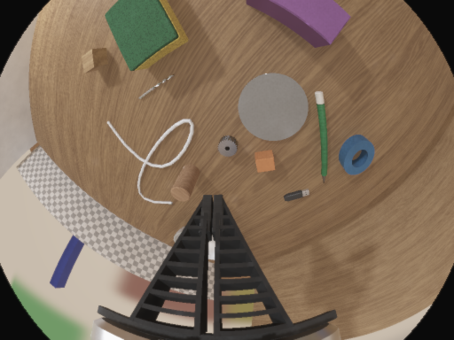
Projected onto the approach axis, the distance from the fingertips to the USB stick at <296, 195> comes to 8.1 cm.
Depth-wise, along the approach, the gear at <230, 142> lies in front of the fingers by 8.6 cm.
To bring the tool in line with the USB stick at <296, 195>, nudge it right.
The gap from the gripper tips to the pen at <323, 133> is around 15.7 cm.
The distance separating the surface at <85, 94> from the fingertips is 29.6 cm.
